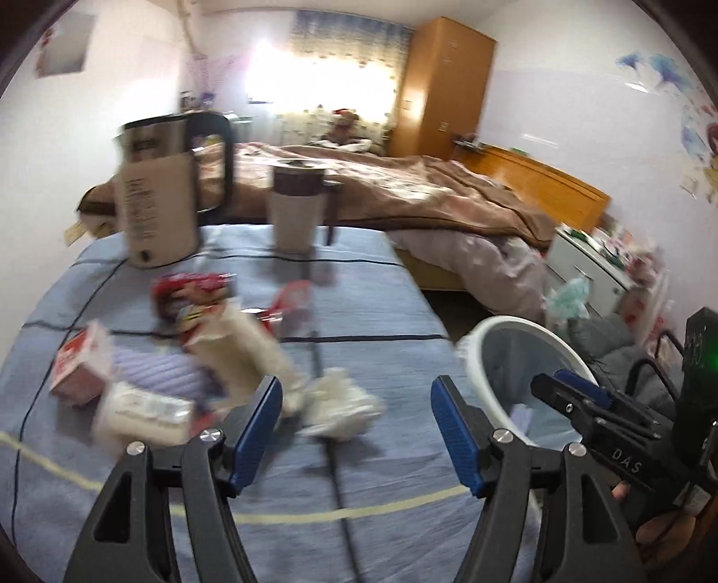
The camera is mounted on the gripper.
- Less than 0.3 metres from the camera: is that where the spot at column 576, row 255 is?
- No.
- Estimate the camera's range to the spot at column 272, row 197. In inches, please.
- The spot at column 272, row 197 sits about 14.5 inches away.
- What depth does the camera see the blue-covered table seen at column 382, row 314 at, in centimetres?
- About 32.4 centimetres from the camera.
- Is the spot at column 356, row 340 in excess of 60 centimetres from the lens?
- No.
